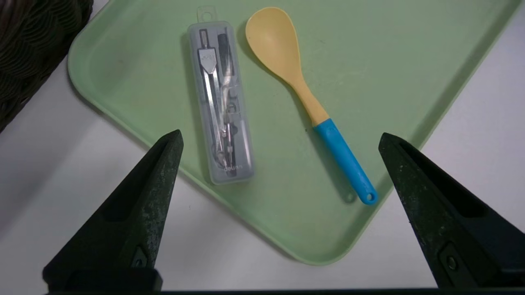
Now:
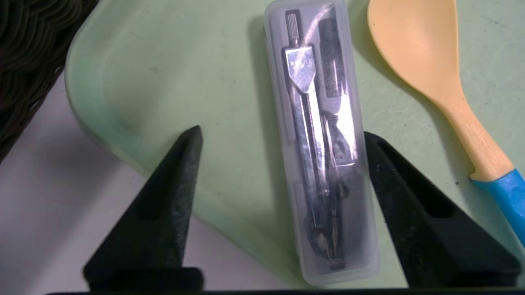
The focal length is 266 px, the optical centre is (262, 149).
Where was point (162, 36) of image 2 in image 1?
[128, 41]
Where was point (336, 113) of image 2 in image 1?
[228, 85]
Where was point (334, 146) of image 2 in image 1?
[229, 104]
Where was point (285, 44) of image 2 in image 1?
[199, 46]
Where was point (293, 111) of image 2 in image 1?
[204, 84]
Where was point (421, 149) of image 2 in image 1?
[283, 110]
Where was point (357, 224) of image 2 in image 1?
[240, 148]
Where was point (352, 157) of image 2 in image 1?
[239, 110]
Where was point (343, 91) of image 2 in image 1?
[233, 73]
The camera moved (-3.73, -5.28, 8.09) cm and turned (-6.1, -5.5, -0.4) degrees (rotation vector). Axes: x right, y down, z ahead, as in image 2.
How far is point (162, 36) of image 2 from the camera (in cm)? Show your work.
Same point in image 1: (128, 41)
Lens distortion: small
With the camera's turn undone = (128, 41) rotated by (6.1, 5.5, 0.4) degrees = (154, 11)
Shift in y = 11 - 36 = -25 px
Pixels from centre = 11 - 149 = -138 px
Depth = (focal length · move down - pixels from centre · move ahead) / shift = (266 · (-5.28) - (-138) · 8.09) / (-25) = (-1404.48 - (-1116.42)) / (-25) = -288.06 / (-25) = 11.5 cm
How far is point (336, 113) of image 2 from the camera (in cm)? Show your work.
Same point in image 1: (228, 85)
Lens distortion: small
With the camera's turn undone = (228, 85) rotated by (6.1, 5.5, 0.4) degrees = (254, 55)
Shift in x = 254 - 336 = -82 px
Pixels from centre = 254 - 262 = -8 px
Depth = (focal length · move right - pixels from centre · move ahead) / shift = (266 · (-3.73) - (-8) · 8.09) / (-82) = (-992.18 - (-64.72)) / (-82) = -927.46 / (-82) = 11.3 cm
